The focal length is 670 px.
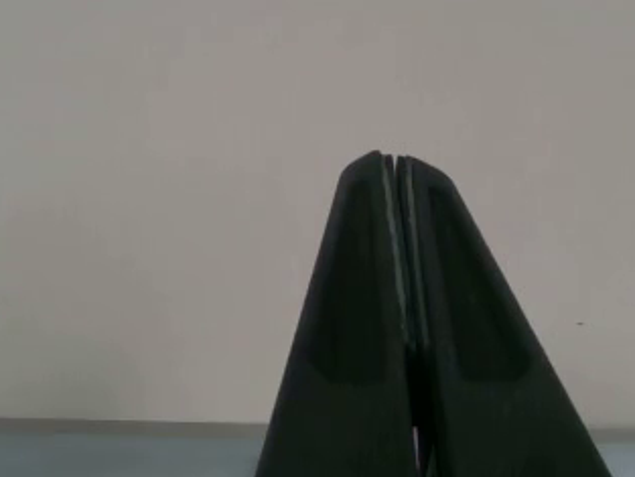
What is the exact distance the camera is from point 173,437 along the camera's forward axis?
0.902 feet

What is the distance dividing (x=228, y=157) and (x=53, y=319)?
0.383 ft

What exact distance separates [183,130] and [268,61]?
0.071 metres

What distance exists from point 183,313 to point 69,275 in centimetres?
5.9

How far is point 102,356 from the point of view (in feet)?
0.959

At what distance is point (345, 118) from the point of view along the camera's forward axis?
36.5 cm

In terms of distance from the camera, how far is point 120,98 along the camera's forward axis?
1.258 feet

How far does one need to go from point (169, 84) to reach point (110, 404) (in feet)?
0.626

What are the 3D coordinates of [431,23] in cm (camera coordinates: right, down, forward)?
(7.1, -13.6, 40.9)

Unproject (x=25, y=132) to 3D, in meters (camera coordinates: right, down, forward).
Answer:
(-0.162, -0.059, 0.371)

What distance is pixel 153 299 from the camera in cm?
30.7

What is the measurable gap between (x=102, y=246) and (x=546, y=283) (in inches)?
8.21

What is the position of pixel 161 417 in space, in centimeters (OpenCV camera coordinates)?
(-6.4, 7.2, 28.0)

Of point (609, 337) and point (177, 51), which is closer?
point (609, 337)

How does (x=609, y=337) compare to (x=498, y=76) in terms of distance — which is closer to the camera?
(x=609, y=337)

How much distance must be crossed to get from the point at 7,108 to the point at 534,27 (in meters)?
0.318

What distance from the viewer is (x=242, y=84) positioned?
0.385m

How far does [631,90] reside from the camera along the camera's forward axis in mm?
365

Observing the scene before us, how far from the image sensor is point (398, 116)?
0.363m

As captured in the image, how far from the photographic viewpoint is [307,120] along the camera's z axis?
0.365m

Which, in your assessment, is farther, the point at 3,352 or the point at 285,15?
the point at 285,15
